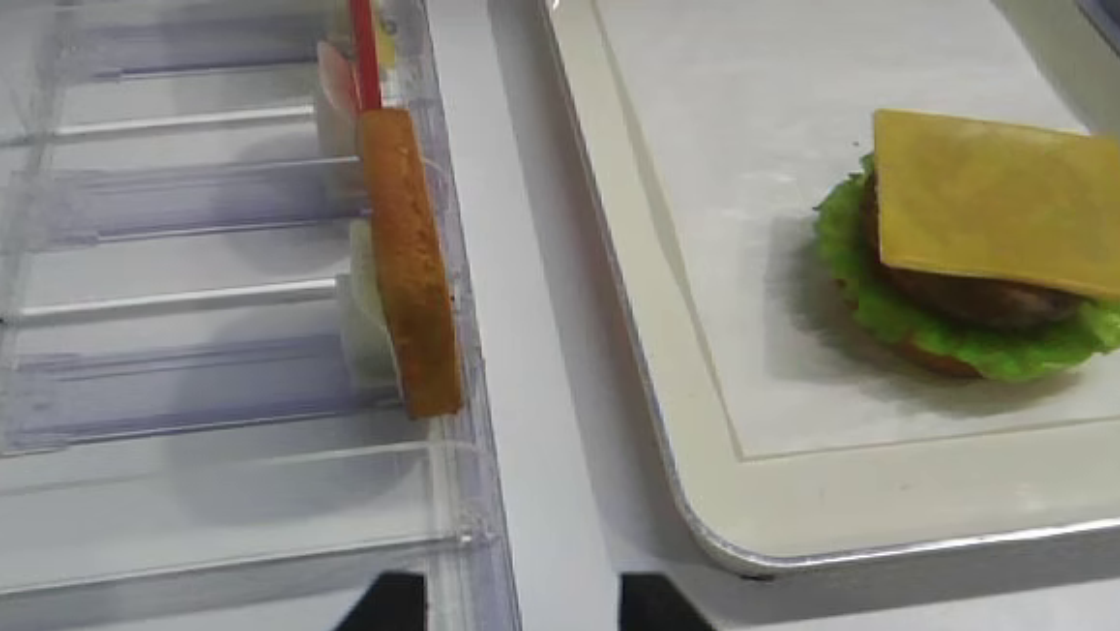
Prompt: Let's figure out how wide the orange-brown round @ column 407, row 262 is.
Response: 1.9cm

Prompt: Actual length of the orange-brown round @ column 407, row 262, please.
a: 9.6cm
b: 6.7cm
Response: a

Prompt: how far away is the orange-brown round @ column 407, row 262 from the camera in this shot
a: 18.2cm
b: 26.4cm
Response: b

